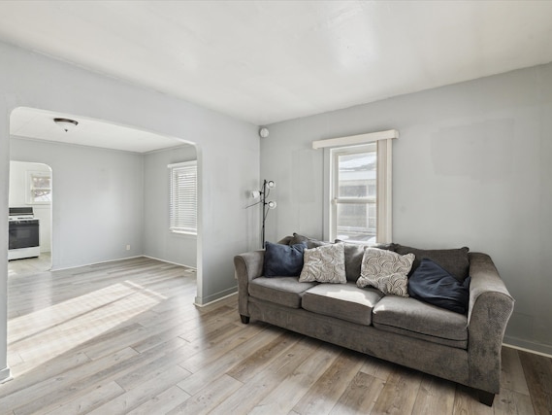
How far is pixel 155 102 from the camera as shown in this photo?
311 cm

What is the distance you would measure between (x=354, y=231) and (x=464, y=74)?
205cm

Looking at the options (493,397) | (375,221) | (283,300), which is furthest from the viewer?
(375,221)

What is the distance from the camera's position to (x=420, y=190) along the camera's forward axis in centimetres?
318

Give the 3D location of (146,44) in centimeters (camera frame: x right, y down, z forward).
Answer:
(-103, -130, 218)

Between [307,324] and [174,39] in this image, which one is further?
[307,324]

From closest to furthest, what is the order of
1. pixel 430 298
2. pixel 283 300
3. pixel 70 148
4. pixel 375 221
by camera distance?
pixel 430 298 < pixel 283 300 < pixel 375 221 < pixel 70 148

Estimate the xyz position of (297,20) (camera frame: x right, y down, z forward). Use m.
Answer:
(0.15, -1.30, 1.93)

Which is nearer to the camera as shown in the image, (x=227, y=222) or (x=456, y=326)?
(x=456, y=326)

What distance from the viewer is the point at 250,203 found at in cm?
441

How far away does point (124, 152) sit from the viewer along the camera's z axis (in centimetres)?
639

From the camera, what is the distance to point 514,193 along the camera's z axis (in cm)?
269

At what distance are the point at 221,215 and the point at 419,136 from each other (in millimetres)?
2692

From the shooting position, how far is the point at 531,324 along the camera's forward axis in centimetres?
263

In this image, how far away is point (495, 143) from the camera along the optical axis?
2777mm

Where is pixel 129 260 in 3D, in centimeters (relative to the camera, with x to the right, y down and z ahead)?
(-337, 123, 625)

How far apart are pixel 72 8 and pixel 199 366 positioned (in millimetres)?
2775

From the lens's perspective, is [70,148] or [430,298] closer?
[430,298]

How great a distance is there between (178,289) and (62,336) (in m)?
1.68

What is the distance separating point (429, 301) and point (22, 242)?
812 cm

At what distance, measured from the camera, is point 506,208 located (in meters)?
2.72

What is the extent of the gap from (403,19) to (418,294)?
2187 mm

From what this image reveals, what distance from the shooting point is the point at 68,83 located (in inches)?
95.7
